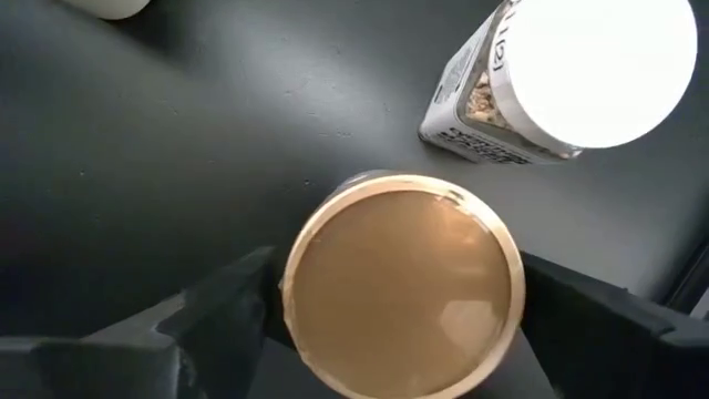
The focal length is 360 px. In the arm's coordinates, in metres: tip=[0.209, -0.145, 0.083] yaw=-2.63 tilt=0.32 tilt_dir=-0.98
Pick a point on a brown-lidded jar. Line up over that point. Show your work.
Brown-lidded jar: pixel (401, 285)
Where the gripper would land: (391, 264)
Error right in the image ≈ 0.001 m
Error up in the image ≈ -0.002 m
Image right, in the arm's axes = (cos(yaw), sin(yaw)) = (cos(-2.63), sin(-2.63)) = (-0.872, -0.490)
Image up, in the arm's axes = (-sin(yaw), cos(yaw)) = (0.490, -0.872)
Move = error right * image right + error up * image up = 0.001 * (-0.872, -0.490) + (-0.002) * (0.490, -0.872) = (-0.002, 0.001) m
Target = tip + move = (0.209, -0.145) + (-0.002, 0.001) = (0.207, -0.144) m
Length of the move = sqrt((-0.002)^2 + 0.001^2) = 0.002 m
Lined up to begin with (within 0.02 m)? 0.002 < 0.02, so yes
